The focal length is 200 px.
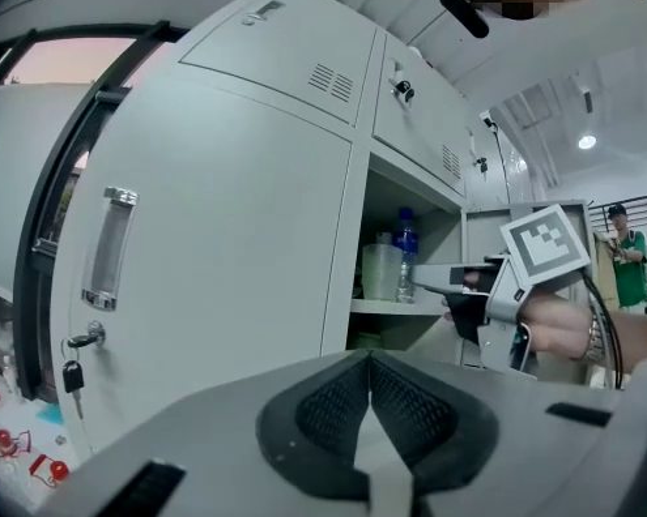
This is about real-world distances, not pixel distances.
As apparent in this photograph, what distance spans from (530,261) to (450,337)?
29.0cm

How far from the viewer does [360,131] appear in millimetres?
253

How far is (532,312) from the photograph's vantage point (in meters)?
0.116

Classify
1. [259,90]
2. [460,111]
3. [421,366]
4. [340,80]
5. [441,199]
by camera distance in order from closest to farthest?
[421,366]
[259,90]
[340,80]
[441,199]
[460,111]

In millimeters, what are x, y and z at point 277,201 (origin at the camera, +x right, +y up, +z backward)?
(-48, 58, -202)

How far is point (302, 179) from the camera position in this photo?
21.4 cm

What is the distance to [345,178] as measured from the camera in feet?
0.780

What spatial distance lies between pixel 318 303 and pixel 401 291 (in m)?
0.271

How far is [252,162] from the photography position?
0.638 ft

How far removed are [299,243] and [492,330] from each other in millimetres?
213

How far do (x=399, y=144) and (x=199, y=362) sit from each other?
1.271 ft

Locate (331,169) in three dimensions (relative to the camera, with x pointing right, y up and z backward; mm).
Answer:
(7, 110, -229)

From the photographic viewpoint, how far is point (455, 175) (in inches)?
13.52

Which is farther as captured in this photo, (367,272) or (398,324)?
(398,324)

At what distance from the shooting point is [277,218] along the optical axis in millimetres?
200

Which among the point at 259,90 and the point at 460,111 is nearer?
the point at 259,90

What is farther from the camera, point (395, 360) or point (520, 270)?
point (520, 270)

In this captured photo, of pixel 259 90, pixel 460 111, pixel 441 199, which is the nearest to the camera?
pixel 259 90

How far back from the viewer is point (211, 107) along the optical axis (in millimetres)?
179

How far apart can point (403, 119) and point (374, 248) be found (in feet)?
0.810

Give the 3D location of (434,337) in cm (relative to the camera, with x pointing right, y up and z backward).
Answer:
(23.6, -17.7, -36.9)

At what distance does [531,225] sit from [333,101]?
0.292m

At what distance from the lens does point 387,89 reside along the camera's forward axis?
0.937 feet
